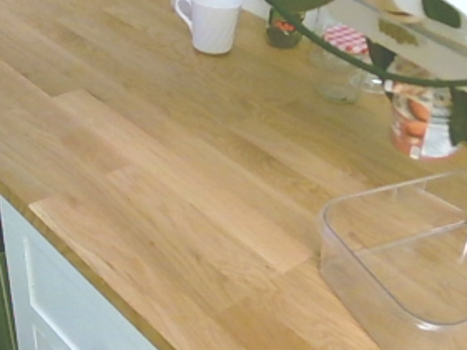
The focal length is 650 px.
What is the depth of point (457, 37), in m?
0.480
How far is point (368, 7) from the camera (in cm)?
54.6
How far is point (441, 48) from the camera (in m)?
0.502
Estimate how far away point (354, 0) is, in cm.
55.6
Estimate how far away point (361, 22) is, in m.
0.570
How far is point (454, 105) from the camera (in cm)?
55.5
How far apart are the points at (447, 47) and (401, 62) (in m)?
0.114
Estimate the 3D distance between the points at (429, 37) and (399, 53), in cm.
9.5
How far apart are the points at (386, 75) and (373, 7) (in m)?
0.091
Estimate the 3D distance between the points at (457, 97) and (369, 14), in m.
0.101
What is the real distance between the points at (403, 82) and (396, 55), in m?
0.038
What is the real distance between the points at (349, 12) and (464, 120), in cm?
13.7
